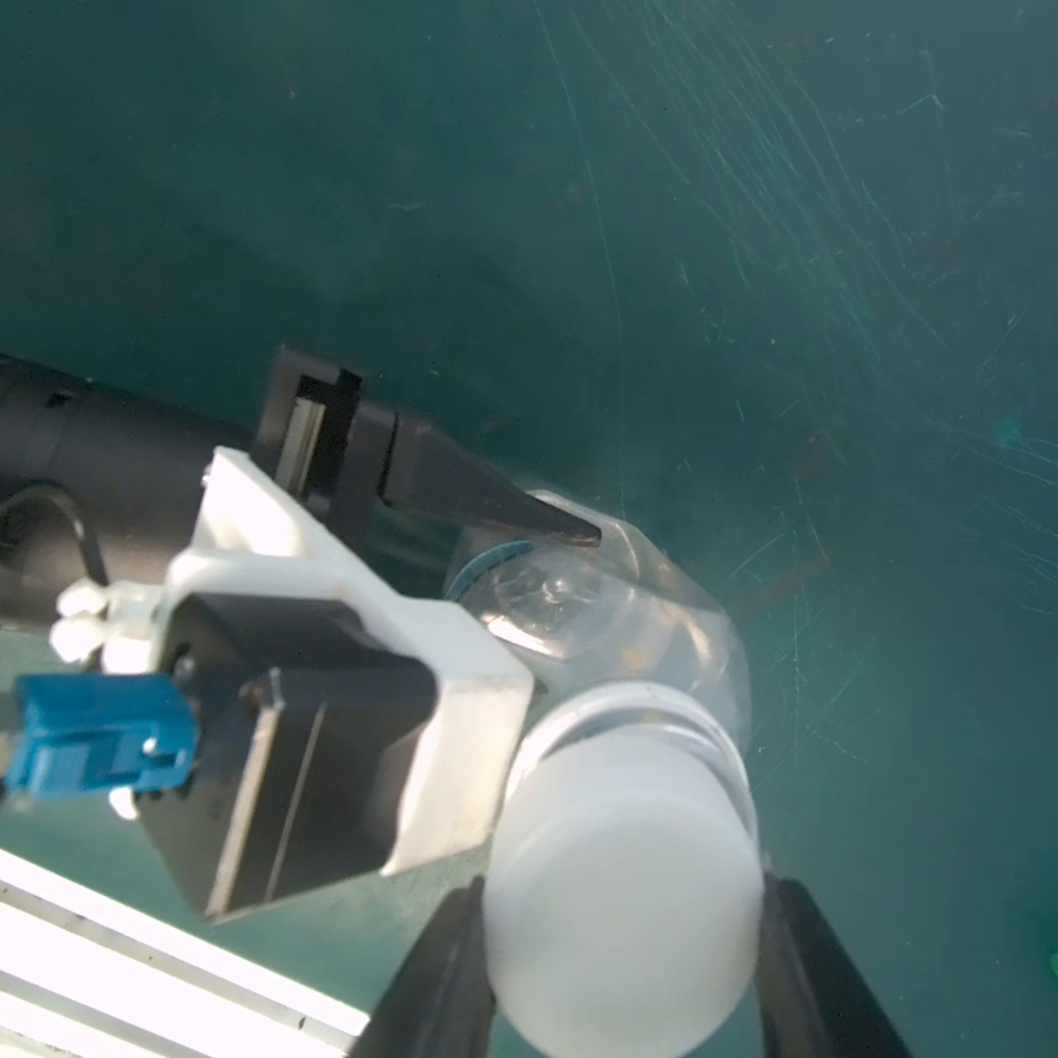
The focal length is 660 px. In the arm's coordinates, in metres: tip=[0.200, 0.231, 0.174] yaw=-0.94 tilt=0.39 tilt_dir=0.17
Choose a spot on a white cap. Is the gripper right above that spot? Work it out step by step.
White cap: at (627, 957)
Where the gripper would land: (603, 929)
Offset right in the image ~ 0.002 m
Offset up in the image ~ 0.001 m
Image right, in the arm's axes = (cos(yaw), sin(yaw)) = (cos(-0.94), sin(-0.94)) = (0.590, -0.808)
Image up, in the arm's axes = (-sin(yaw), cos(yaw)) = (0.808, 0.590)
Move = offset right * image right + offset up * image up = 0.002 * (0.590, -0.808) + 0.001 * (0.808, 0.590) = (0.002, -0.001) m
New position = tip + move = (0.200, 0.231) + (0.002, -0.001) = (0.202, 0.230) m
Distance to move = sqrt(0.002**2 + (-0.001)**2) = 0.002 m
Lined up (within 0.02 m)? 0.002 < 0.02, so yes
